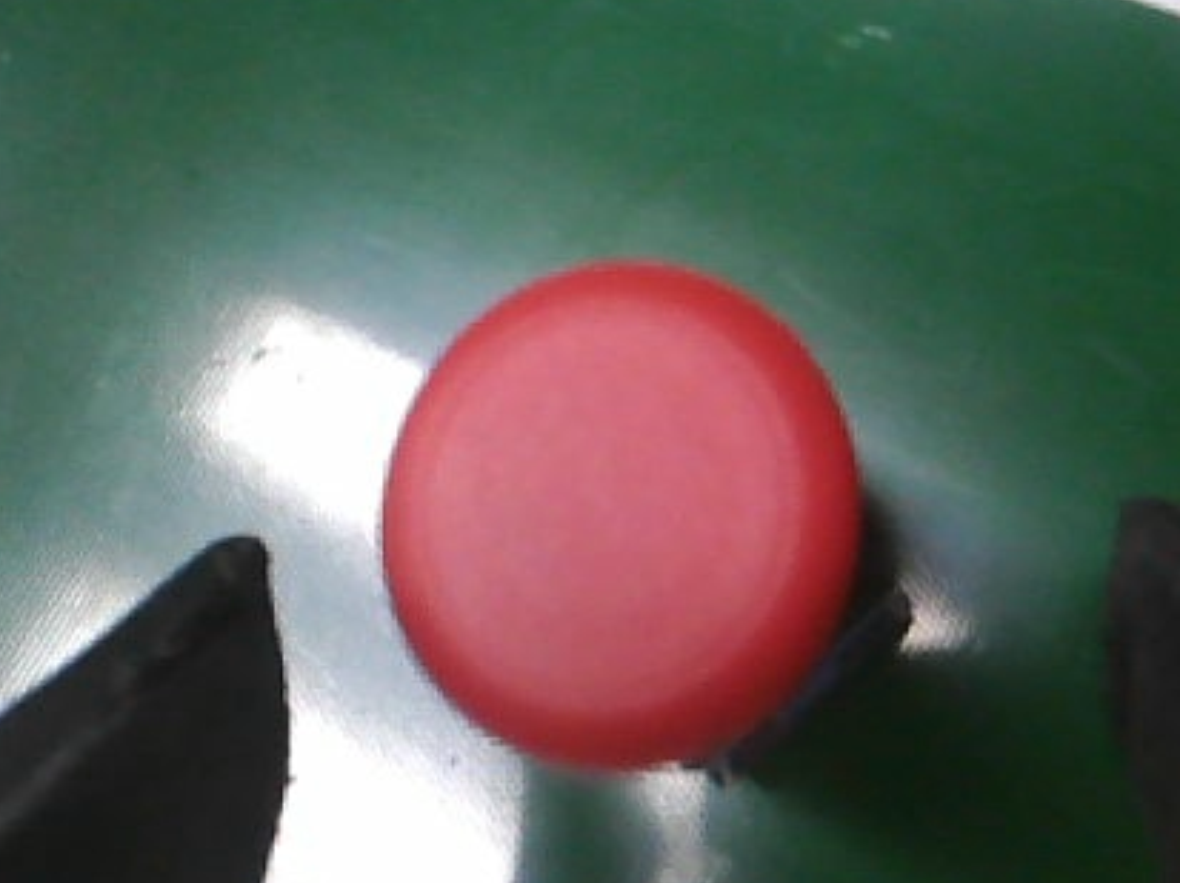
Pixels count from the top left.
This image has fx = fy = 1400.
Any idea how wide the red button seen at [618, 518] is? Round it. It measures about 4 cm.
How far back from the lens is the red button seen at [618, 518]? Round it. About 11 cm.
